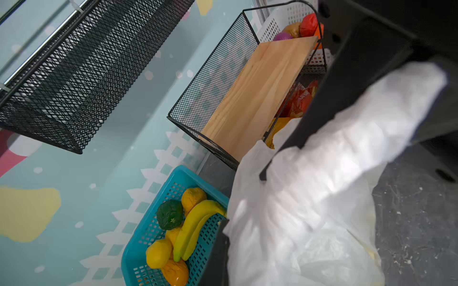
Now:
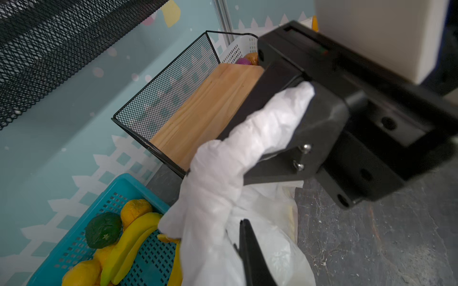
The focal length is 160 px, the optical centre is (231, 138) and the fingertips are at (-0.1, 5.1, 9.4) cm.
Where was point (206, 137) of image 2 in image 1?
[256, 127]
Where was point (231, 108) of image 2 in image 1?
[280, 90]
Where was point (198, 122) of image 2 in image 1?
[245, 111]
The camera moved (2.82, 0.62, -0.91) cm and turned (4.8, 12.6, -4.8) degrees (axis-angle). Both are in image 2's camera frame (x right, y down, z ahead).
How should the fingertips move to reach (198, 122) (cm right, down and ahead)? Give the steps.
In image 1: (245, 111)
Lens distortion: small
Without the rotation = (245, 111) rotated by (-4.8, -12.6, 4.8) degrees = (211, 124)
Disparity in x = 211 - 198 = 13 px
Pixels from centre = 211 - 231 = -20 px
Depth = (focal length * move right - pixels from centre * move ahead) / disparity = (160 * 2.82 - (-20) * (-0.91)) / 13 = (451.2 - 18.2) / 13 = 433 / 13 = 33.3 cm
Right of the camera: about -6.9 cm
Down from the camera: about -3.0 cm
From the fingertips = (right, down, depth) - fingertips = (-6.9, -3.0, 33.3) - (-0.1, 5.1, 9.4) = (-6.8, -8.1, 23.9) cm
Between the fingers? no
